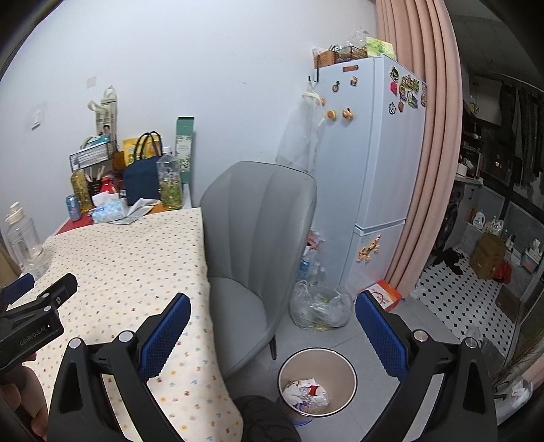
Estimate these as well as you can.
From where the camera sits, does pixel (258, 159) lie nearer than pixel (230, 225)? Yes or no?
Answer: No
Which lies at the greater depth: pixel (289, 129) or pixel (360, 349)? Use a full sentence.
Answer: In this photo, of pixel (289, 129) and pixel (360, 349), the more distant one is pixel (289, 129).
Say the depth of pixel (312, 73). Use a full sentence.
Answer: Relative to the camera, pixel (312, 73) sits at a depth of 99.4 centimetres.
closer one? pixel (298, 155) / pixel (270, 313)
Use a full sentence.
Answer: In this photo, of pixel (298, 155) and pixel (270, 313), the one closer to the camera is pixel (270, 313).
